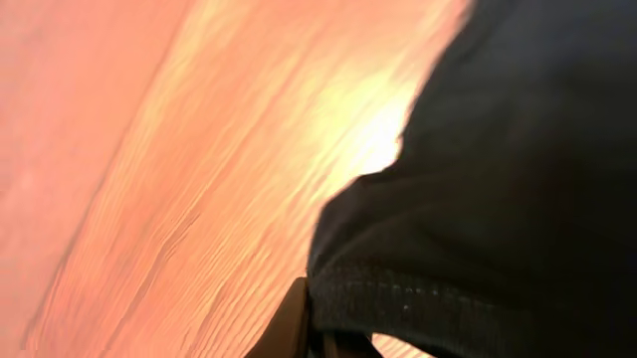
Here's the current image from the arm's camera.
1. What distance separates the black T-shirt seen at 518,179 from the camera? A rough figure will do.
Depth: 198 mm.
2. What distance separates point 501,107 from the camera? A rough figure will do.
Depth: 219 mm.
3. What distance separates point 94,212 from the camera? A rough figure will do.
Depth: 489 mm.
